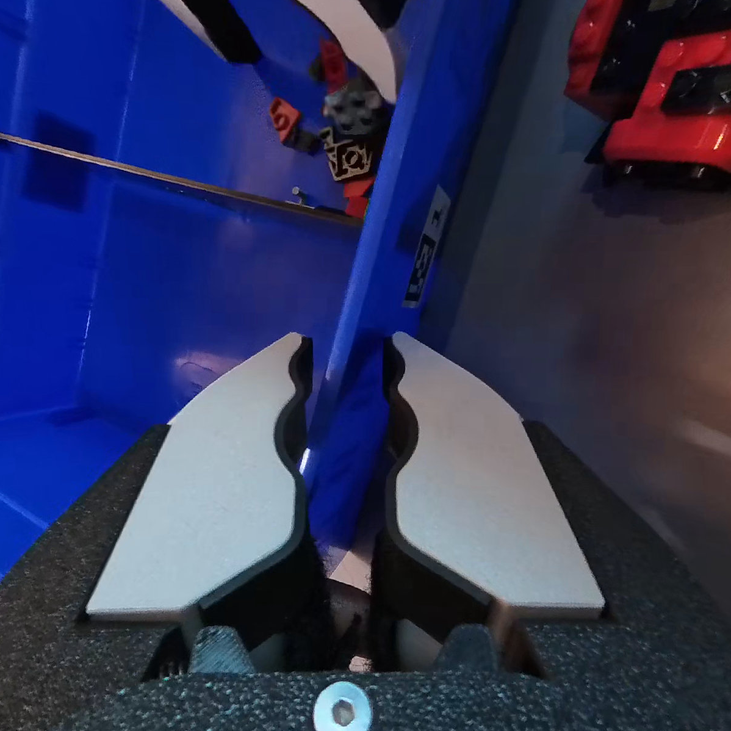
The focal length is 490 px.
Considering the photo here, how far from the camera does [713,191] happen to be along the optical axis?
0.389 ft

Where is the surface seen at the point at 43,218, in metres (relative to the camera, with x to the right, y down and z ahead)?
(-0.160, -0.072, 0.236)

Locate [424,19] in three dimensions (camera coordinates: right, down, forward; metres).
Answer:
(0.012, -0.072, 0.104)

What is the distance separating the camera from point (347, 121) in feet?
0.627

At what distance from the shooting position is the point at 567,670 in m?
0.057

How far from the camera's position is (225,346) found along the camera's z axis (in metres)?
0.231

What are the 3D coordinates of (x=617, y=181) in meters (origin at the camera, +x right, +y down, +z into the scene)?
(0.069, -0.051, 0.140)

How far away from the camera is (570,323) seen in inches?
5.74

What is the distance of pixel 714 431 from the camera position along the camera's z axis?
113 mm

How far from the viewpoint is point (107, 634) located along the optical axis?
0.059 meters

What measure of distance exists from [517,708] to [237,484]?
0.050 m

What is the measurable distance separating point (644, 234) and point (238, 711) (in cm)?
13.8

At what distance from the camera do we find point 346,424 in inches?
5.33

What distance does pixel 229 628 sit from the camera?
0.215 ft
